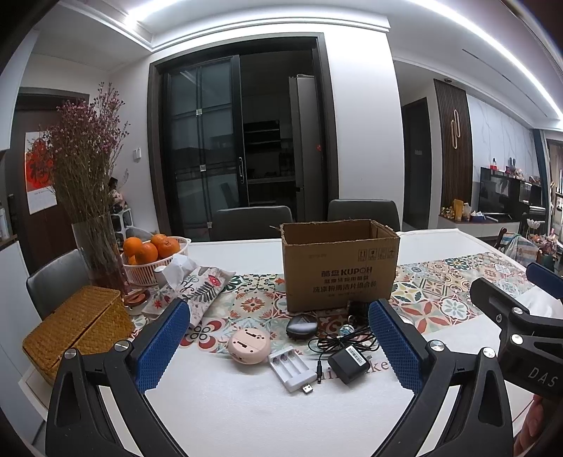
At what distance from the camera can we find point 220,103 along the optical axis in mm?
1488

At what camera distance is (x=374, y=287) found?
15.92 inches

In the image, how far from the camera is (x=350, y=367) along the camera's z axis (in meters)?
0.254

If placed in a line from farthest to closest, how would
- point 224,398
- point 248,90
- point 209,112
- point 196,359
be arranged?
point 248,90 → point 209,112 → point 196,359 → point 224,398

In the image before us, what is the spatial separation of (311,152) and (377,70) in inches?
37.86

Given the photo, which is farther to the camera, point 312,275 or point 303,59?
point 303,59

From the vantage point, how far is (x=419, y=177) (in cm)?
279.5

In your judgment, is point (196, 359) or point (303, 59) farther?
point (303, 59)

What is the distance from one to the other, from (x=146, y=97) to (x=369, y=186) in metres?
2.089

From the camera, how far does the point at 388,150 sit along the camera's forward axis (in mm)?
1466

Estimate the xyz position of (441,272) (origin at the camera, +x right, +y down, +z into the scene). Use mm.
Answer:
(477, 97, 498)

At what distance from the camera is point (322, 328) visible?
37.5 cm

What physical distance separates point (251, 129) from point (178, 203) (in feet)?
7.068

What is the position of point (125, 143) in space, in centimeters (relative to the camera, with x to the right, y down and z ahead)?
(-141.2, -88.0, 148.0)

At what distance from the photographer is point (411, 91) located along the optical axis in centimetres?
234.4

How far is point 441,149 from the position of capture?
6.813 ft

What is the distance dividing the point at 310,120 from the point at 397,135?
739 mm
